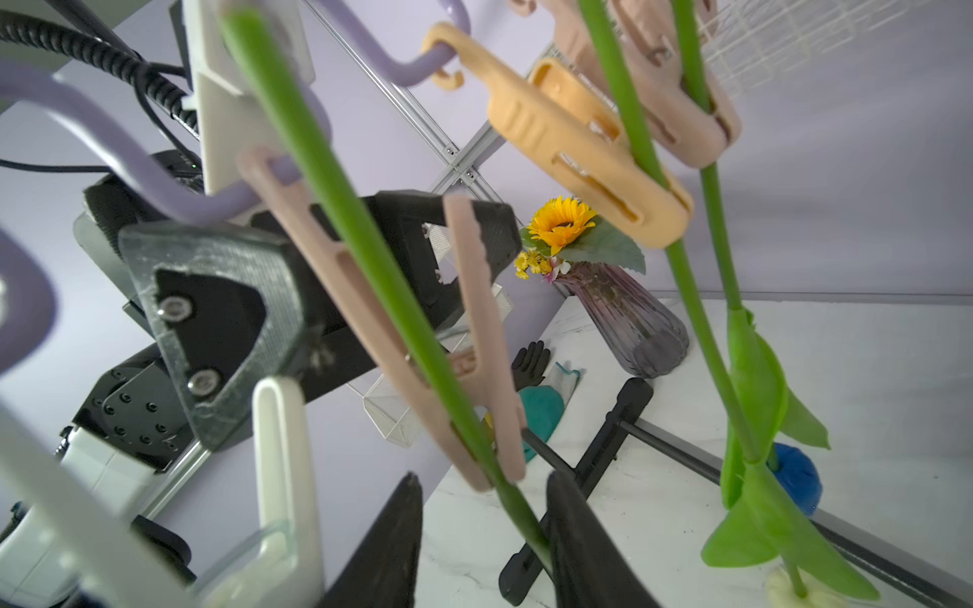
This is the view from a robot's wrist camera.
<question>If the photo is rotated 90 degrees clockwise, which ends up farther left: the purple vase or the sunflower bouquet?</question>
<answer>The purple vase.</answer>
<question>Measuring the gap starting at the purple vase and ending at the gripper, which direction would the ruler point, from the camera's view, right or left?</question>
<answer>Left.</answer>
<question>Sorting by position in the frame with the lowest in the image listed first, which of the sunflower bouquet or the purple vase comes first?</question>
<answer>The purple vase.</answer>
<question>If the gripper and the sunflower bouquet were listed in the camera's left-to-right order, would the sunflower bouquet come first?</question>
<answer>No.</answer>
